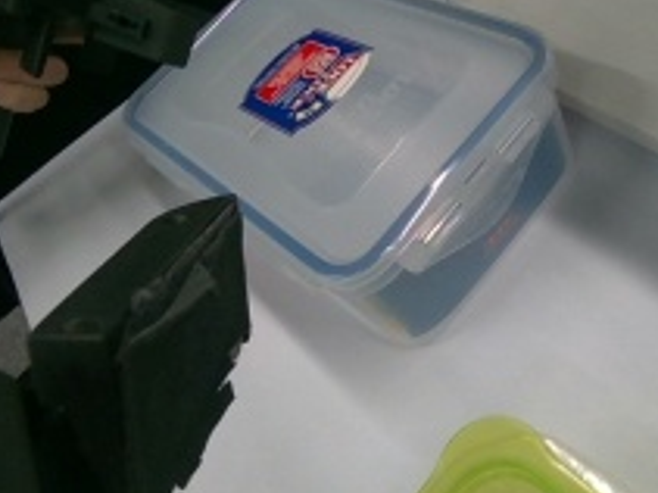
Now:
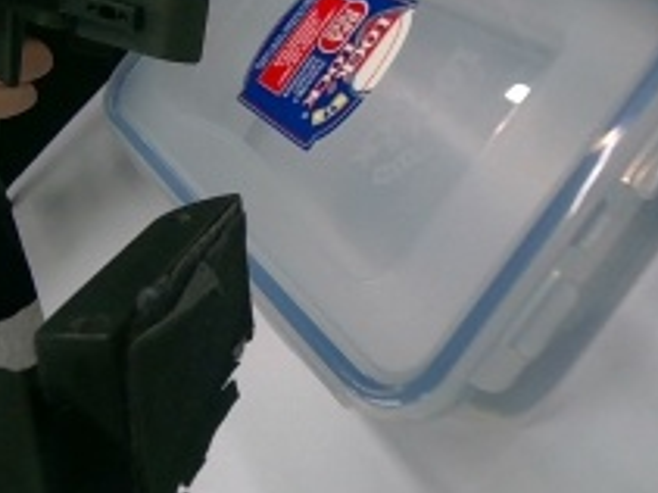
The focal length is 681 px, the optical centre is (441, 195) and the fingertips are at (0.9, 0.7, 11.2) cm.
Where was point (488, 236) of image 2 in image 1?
[408, 182]
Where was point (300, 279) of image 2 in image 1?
[282, 214]
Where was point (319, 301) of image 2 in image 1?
[294, 224]
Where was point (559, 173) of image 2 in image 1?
[456, 146]
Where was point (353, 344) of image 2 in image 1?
[316, 245]
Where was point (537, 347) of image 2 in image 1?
[443, 249]
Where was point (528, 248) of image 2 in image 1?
[435, 185]
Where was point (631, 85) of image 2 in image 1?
[501, 96]
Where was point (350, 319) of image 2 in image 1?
[315, 232]
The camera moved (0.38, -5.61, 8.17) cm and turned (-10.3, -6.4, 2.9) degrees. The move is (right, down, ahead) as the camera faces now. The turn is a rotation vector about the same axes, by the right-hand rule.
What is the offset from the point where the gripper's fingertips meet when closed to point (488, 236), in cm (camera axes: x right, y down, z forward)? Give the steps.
Same point in image 1: (408, 182)
Lens distortion: small
With the camera's turn undone = (408, 182) rotated by (10.3, 6.4, -2.9) degrees = (481, 57)
Parallax in y = 57 - 236 = -179 px
Pixels from centre = 57 - 195 = -138 px
Depth = (focal length × move down - pixels from centre × move ahead) / parallax = (681 × (-5.61) - (-138) × 8.17) / (-179) = (-3820.41 - (-1127.46)) / (-179) = -2692.95 / (-179) = 15.0 cm
Right of the camera = (x - centre x) × depth / focal length = (488 - 441) × 15.0 / 681 = 1.0 cm
Down from the camera = (y - centre y) × depth / focal length = (236 - 195) × 15.0 / 681 = 0.9 cm
Offset = (right, down, depth) - fingertips = (1.0, 0.9, 15.0) - (0.9, 0.7, 11.2) = (0.1, 0.2, 3.8) cm
Between the fingers? no
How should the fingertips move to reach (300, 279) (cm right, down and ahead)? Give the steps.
Same point in image 1: (282, 214)
Lens distortion: small
With the camera's turn undone = (282, 214) rotated by (10.3, 6.4, -2.9) degrees = (358, 98)
Parallax in y = 98 - 279 = -181 px
Pixels from centre = 98 - 195 = -97 px
Depth = (focal length × move down - pixels from centre × move ahead) / parallax = (681 × (-5.61) - (-97) × 8.17) / (-181) = (-3820.41 - (-792.49)) / (-181) = -3027.92 / (-181) = 16.7 cm
Right of the camera = (x - centre x) × depth / focal length = (300 - 441) × 16.7 / 681 = -3.5 cm
Down from the camera = (y - centre y) × depth / focal length = (279 - 195) × 16.7 / 681 = 2.1 cm
Offset = (right, down, depth) - fingertips = (-3.5, 2.1, 16.7) - (0.9, 0.7, 11.2) = (-4.4, 1.4, 5.5) cm
Between the fingers? no
